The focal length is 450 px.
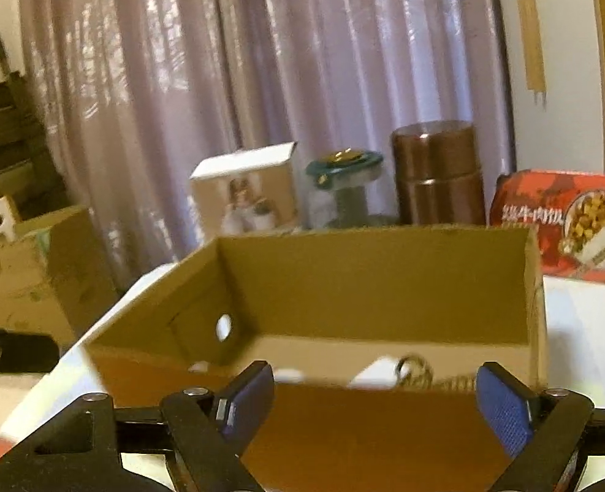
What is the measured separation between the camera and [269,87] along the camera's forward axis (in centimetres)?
143.8

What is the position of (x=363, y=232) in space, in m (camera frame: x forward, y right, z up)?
(0.424, 0.056, 0.013)

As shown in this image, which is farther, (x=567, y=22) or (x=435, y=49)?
(x=435, y=49)

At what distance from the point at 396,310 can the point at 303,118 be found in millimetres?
1125

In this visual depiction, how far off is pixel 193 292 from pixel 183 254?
1.417 metres

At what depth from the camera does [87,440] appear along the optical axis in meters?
0.078

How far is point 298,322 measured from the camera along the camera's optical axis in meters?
0.502

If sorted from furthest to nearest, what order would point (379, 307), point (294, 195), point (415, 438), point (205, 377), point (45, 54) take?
point (45, 54), point (294, 195), point (379, 307), point (205, 377), point (415, 438)

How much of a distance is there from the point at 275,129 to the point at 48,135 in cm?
111.5

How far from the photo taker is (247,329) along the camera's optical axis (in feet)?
1.762

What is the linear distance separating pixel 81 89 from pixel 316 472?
1.824m

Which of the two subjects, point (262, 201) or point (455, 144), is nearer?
point (455, 144)

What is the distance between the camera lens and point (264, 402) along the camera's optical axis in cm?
11.9

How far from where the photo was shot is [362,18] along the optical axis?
128.5 cm

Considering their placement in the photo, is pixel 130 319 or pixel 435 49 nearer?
pixel 130 319

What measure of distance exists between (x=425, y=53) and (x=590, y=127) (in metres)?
0.781

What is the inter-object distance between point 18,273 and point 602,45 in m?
1.386

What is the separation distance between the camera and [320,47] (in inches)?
54.63

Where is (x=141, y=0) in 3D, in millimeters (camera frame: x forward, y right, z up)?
(1437, -618, 884)

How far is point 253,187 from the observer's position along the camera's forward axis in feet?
1.858

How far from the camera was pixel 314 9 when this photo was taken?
1343mm

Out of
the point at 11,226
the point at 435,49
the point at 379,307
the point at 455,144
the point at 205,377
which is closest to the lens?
the point at 205,377

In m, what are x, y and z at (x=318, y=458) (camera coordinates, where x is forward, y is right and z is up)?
(0.266, 0.007, -0.132)
